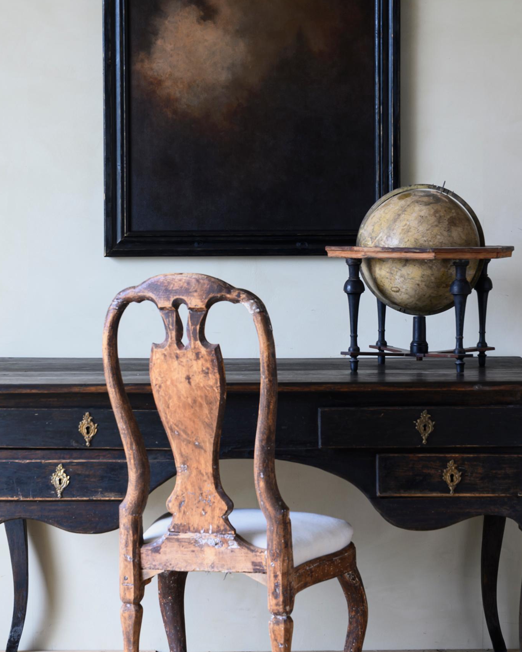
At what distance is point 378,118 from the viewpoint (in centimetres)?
317

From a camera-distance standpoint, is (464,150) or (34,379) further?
(464,150)

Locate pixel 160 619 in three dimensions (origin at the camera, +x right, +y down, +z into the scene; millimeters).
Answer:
(-357, 1047, 3247)

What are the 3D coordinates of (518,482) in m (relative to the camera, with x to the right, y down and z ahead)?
(0.75, 0.45, 2.64)

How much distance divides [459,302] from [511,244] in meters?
0.63

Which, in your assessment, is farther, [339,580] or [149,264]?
[149,264]

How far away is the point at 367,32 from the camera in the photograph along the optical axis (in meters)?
3.16

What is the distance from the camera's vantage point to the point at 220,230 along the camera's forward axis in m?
3.20

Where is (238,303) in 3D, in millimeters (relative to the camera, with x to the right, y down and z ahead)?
(-63, -63, 2534)

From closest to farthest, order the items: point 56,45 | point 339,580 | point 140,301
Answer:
1. point 140,301
2. point 339,580
3. point 56,45

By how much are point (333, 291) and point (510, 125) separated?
86cm

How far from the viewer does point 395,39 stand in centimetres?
314

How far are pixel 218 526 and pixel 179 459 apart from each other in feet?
0.64

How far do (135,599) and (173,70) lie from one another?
1796mm

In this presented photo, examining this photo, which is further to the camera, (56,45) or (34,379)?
(56,45)

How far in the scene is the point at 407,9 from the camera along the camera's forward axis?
3.18 meters

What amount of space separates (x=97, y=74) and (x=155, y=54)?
22 centimetres

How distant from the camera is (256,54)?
3162 millimetres

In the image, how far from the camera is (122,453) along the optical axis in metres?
2.65

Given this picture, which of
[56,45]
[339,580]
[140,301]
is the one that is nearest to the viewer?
[140,301]

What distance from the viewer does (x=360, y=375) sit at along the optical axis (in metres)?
2.77

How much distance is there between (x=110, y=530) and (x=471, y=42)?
2062 millimetres

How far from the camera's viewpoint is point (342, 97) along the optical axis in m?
3.17
